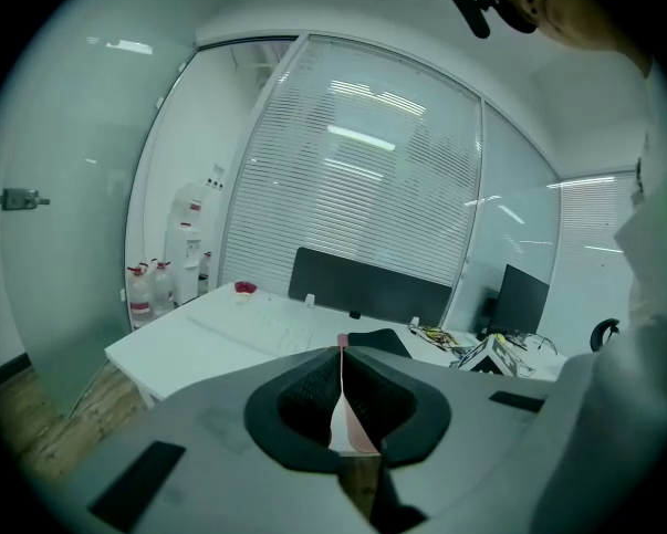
Q1. What's the front-to-back distance from point x=279, y=333 to point x=311, y=260, relative to the camera in centimetres? Digits only.
A1. 24.1

Q2. Along the viewing direction, how far away is point x=298, y=136 in centimetres? Digits only.
A2. 64.7

Q3. Say whether point x=253, y=351 sits closer to the lens than point x=195, y=269 does. (Y/N)
A3. Y

